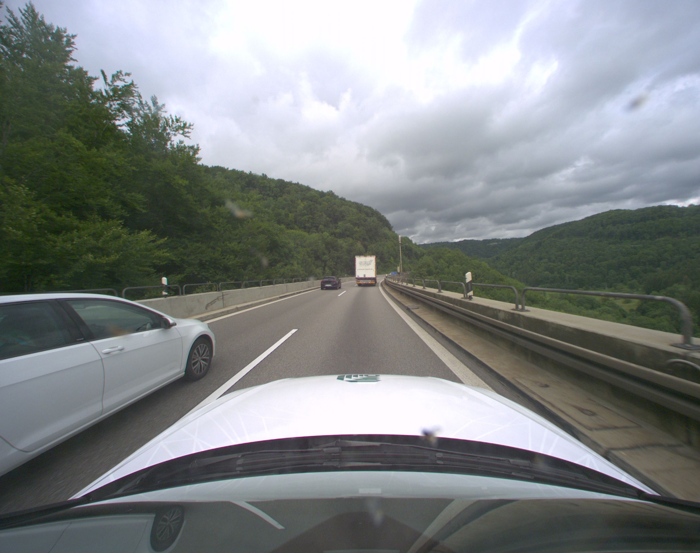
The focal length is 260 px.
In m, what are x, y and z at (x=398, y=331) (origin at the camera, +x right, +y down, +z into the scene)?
(1.15, 1.49, 6.93)

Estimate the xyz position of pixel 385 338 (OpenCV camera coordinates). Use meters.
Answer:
(0.72, 1.48, 6.15)

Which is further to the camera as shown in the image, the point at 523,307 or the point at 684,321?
the point at 523,307

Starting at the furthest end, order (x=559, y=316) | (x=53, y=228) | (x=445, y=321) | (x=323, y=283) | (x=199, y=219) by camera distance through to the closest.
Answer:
(x=323, y=283), (x=199, y=219), (x=53, y=228), (x=445, y=321), (x=559, y=316)

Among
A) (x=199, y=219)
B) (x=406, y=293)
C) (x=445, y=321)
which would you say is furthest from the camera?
(x=199, y=219)

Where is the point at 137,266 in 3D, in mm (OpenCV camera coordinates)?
(-9653, -391, 11647)

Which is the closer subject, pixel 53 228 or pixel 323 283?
pixel 53 228

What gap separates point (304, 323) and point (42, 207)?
9.01m

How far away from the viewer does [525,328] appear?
13.0ft

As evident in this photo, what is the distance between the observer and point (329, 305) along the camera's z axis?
43.6 feet

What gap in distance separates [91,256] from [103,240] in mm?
705

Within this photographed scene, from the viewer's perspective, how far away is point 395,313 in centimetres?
1036

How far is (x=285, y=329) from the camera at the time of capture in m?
7.48

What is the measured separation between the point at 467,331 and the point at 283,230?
32388 mm

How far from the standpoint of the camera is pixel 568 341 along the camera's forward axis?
298 centimetres

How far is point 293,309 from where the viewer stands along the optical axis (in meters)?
11.7

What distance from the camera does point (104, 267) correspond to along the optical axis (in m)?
8.85

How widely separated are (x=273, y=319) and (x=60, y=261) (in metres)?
6.81

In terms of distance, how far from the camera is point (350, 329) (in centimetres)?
725

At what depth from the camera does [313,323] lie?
842 centimetres

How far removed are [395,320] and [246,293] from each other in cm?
903

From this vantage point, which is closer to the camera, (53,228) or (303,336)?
(303,336)

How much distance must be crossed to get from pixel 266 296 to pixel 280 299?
0.95 m
